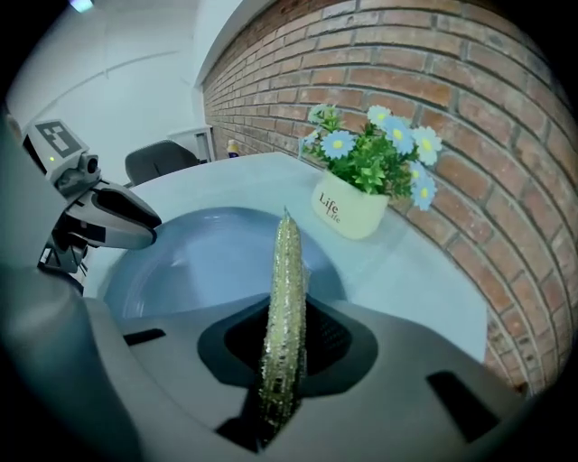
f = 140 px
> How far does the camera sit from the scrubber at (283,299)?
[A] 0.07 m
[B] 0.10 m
A
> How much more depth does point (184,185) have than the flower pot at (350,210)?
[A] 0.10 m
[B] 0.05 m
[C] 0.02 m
A
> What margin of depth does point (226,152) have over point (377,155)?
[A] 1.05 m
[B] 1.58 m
A
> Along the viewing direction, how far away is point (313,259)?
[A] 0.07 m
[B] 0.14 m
B
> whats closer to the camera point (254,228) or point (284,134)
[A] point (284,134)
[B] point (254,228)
B
